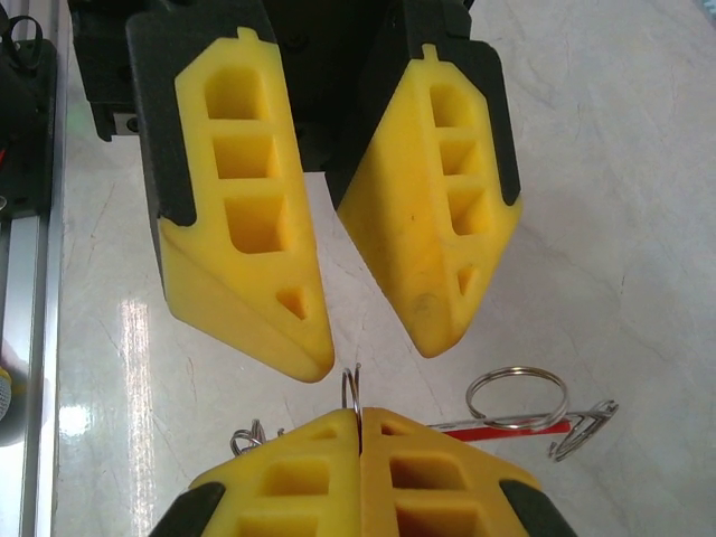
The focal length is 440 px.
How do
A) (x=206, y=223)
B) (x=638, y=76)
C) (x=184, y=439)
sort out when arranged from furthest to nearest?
(x=638, y=76)
(x=184, y=439)
(x=206, y=223)

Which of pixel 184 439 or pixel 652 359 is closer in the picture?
pixel 184 439

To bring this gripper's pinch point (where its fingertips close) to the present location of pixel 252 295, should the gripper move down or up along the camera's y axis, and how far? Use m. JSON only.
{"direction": "up", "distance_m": 0.031}

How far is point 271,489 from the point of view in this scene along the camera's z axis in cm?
6.9

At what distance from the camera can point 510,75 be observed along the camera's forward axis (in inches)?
17.92

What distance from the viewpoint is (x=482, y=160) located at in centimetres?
9.8

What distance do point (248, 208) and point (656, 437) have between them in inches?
14.34

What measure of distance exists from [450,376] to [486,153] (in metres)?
0.256

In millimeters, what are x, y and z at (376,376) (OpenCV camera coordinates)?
(17, 79, 325)

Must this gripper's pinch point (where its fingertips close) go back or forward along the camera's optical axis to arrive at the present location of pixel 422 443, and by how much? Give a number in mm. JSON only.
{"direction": "back", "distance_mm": 19}

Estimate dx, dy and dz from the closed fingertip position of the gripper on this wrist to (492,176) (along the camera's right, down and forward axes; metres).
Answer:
(0.030, -0.056, 0.006)

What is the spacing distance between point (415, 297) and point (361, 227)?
1.29 inches

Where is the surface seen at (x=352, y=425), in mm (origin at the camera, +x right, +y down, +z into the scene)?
(0, 29, 82)

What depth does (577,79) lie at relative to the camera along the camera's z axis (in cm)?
45.8

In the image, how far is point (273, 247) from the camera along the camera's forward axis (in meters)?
0.086

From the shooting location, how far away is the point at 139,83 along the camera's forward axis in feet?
0.237

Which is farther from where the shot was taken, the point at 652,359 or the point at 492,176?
the point at 652,359

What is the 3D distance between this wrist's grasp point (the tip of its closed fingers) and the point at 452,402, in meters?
0.246

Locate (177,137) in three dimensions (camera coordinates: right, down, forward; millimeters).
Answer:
(-29, -22, 73)

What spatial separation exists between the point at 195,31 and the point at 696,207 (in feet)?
1.553

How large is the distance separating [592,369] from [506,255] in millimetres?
110

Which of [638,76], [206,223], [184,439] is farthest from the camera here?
[638,76]

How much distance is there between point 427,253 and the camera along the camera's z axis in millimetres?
97

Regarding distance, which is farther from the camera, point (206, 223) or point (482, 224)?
point (482, 224)

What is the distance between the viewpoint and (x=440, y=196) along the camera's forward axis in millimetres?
93

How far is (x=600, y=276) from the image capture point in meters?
0.368
